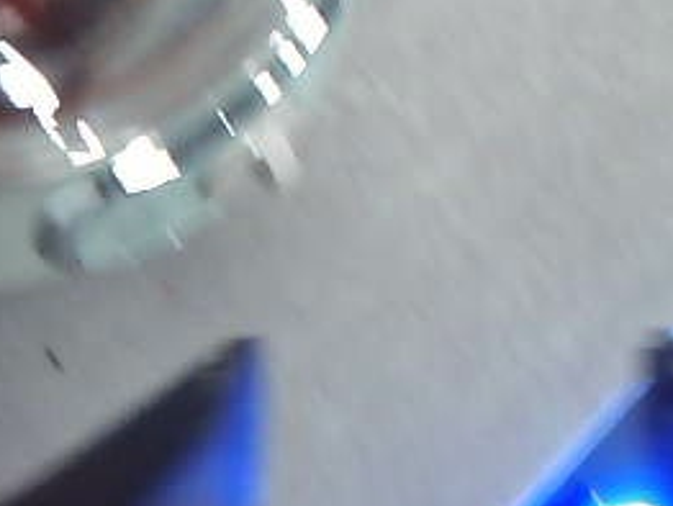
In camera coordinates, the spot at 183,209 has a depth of 36 cm.
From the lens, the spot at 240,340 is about 42 cm away.
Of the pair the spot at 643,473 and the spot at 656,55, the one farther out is the spot at 656,55.
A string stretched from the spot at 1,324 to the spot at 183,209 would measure 9 cm.
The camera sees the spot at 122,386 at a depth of 41 cm.
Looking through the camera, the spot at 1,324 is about 41 cm away.
